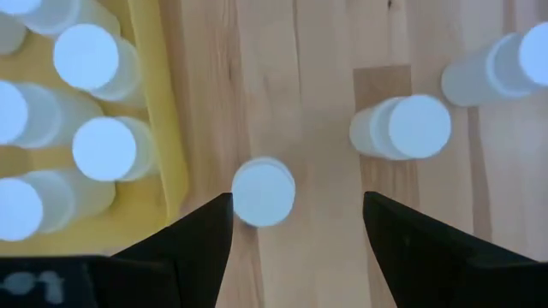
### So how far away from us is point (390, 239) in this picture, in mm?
85

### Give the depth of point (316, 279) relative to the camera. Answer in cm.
22.8

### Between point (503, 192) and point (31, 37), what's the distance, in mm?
399

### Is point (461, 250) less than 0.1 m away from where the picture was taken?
yes

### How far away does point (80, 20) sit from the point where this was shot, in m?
0.171

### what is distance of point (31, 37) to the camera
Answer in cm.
21.6

